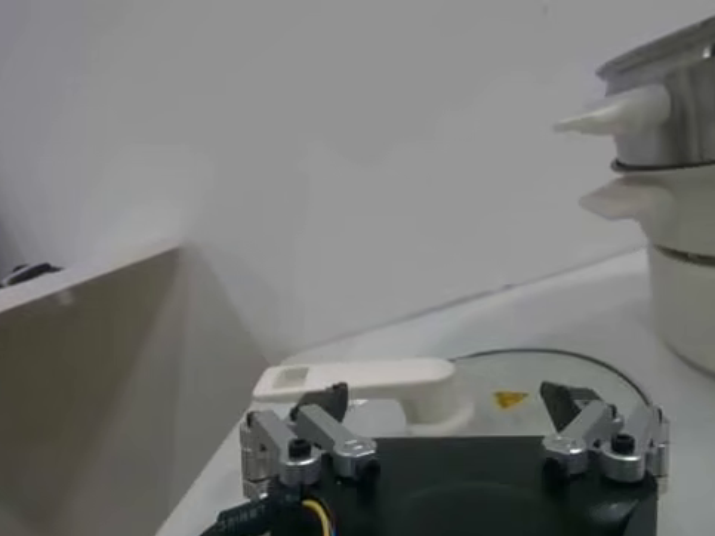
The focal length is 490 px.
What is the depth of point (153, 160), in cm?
64.5
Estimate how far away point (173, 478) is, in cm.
77.9
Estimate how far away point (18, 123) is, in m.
0.641
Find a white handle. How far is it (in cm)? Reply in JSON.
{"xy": [634, 110], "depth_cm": 28.0}
